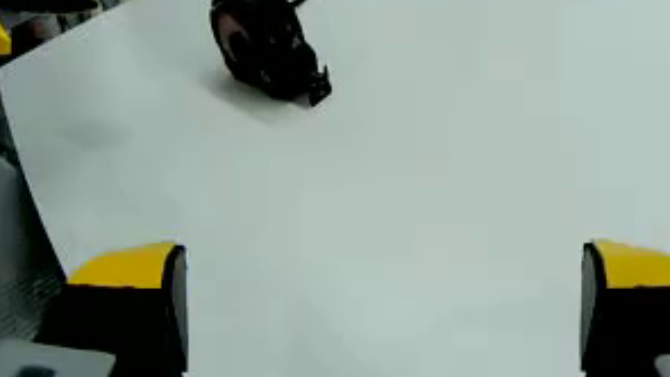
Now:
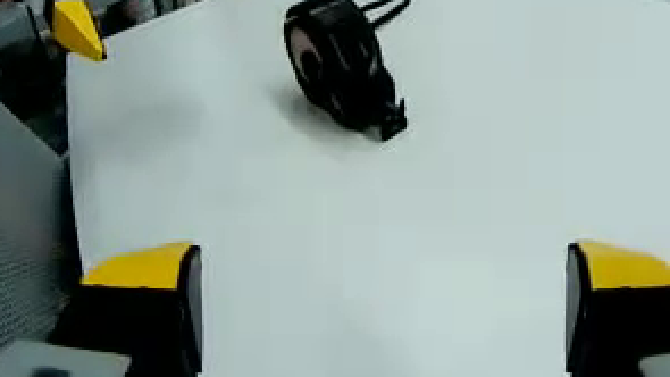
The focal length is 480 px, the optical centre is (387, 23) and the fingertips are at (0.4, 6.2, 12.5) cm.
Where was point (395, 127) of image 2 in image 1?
[322, 93]
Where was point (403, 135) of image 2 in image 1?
[329, 99]
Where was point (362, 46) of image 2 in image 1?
[285, 22]
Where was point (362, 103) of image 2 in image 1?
[289, 75]
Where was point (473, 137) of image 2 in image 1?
[392, 96]
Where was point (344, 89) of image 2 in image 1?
[271, 64]
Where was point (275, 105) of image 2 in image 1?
[205, 86]
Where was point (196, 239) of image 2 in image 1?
[176, 238]
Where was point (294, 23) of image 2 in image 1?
[220, 9]
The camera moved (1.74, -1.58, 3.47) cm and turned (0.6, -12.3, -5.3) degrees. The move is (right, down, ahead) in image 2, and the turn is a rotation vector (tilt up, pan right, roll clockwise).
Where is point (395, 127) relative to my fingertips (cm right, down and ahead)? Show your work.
Same point in image 1: (322, 93)
Lens distortion: small
Corrected for the turn = (322, 93) rotated by (-0.6, 12.3, 5.3) degrees = (419, 96)
Parallax in y = 96 − 127 = -31 px
Pixels from centre = 96 − 23 = 73 px
Depth = (focal length × move down − pixels from centre × move ahead) / parallax = (480 × (-1.58) − 73 × 3.47) / (-31) = (-758.4 − 253.31) / (-31) = -1011.71 / (-31) = 32.6 cm
Right of the camera = (x − centre x) × depth / focal length = (395 − 387) × 32.6 / 480 = 0.5 cm
Down from the camera = (y − centre y) × depth / focal length = (127 − 23) × 32.6 / 480 = 7.1 cm
Offset = (right, down, depth) − fingertips = (0.5, 7.1, 32.6) − (0.4, 6.2, 12.5) = (0.1, 0.9, 20.1) cm
Between the fingers? no
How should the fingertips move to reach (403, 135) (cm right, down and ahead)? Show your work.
Same point in image 1: (329, 99)
Lens distortion: small
Corrected for the turn = (329, 99) rotated by (-0.6, 12.3, 5.3) degrees = (425, 103)
Parallax in y = 103 − 135 = -32 px
Pixels from centre = 103 − 23 = 80 px
Depth = (focal length × move down − pixels from centre × move ahead) / parallax = (480 × (-1.58) − 80 × 3.47) / (-32) = (-758.4 − 277.6) / (-32) = -1036 / (-32) = 32.4 cm
Right of the camera = (x − centre x) × depth / focal length = (403 − 387) × 32.4 / 480 = 1.1 cm
Down from the camera = (y − centre y) × depth / focal length = (135 − 23) × 32.4 / 480 = 7.6 cm
Offset = (right, down, depth) − fingertips = (1.1, 7.6, 32.4) − (0.4, 6.2, 12.5) = (0.7, 1.4, 19.9) cm
Between the fingers? no
